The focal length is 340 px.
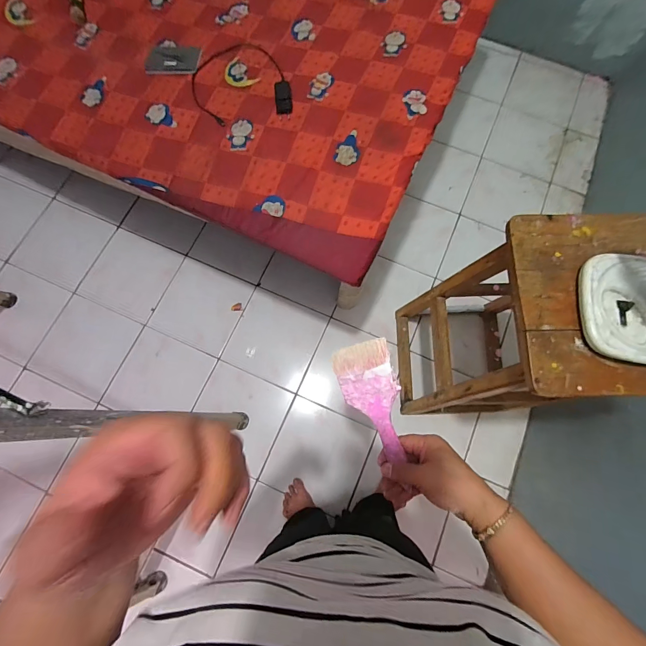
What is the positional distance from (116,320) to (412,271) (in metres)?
1.08

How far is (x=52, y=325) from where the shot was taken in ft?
3.85

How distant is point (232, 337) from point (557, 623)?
1.05 meters

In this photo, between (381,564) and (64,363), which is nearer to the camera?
(381,564)

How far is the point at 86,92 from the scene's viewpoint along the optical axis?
75.7 cm

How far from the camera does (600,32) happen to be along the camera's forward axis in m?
1.30

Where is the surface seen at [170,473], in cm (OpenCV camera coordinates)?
(-6.8, 6.8, 15.4)

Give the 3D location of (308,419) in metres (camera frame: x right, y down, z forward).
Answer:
(-0.047, 0.317, 1.131)

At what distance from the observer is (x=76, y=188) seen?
1282 mm

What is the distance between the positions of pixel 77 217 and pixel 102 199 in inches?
4.33

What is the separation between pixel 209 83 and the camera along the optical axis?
2.469 ft

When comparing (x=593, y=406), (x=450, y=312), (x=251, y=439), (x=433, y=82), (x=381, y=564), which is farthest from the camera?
(x=450, y=312)

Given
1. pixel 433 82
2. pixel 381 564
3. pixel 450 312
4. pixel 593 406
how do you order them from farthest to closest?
pixel 450 312 > pixel 593 406 > pixel 433 82 > pixel 381 564

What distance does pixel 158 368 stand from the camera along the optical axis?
45.05 inches

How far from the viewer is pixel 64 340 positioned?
3.884 feet

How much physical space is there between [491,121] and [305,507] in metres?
1.61

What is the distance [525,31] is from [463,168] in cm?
67.3

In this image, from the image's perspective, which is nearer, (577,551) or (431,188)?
(577,551)

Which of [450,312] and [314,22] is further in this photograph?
[450,312]

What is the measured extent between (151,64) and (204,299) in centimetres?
66.3

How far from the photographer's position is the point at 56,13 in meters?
0.81

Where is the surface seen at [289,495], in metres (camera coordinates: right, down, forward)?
(-0.101, 0.524, 1.043)

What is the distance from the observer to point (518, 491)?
1.03 m
